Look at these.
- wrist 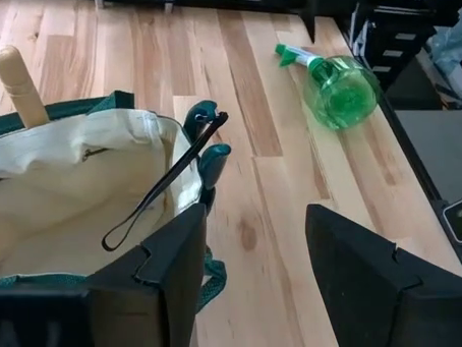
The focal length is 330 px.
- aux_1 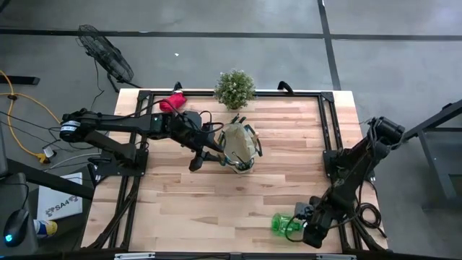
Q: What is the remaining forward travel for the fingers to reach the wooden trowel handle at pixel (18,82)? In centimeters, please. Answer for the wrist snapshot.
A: 11.0cm
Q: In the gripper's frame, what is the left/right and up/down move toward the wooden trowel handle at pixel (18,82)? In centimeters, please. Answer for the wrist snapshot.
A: 13.9cm left and 3.5cm up
